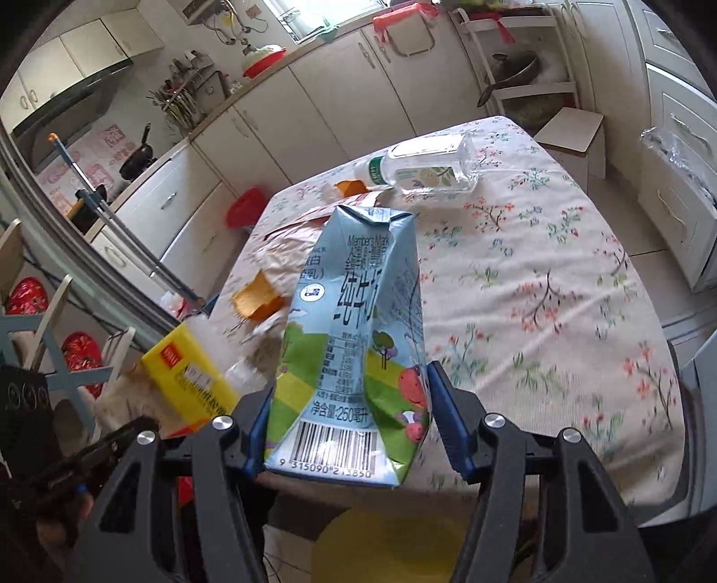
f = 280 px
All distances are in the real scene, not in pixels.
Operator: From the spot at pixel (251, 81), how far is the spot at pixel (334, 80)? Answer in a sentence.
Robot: The actual distance between the spot at pixel (251, 81) and the spot at pixel (334, 80) is close to 15.8 in.
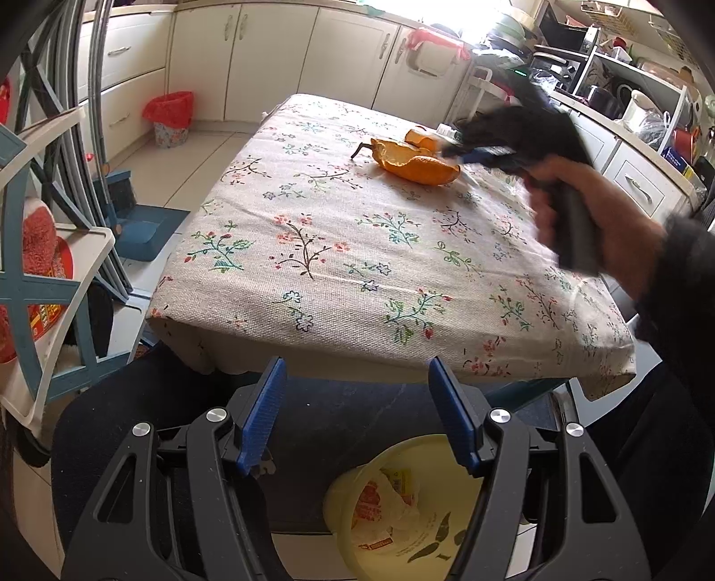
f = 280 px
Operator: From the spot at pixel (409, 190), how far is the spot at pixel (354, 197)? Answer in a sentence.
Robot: The actual distance between the spot at pixel (409, 190) and the spot at pixel (354, 197) is close to 2.9 in.
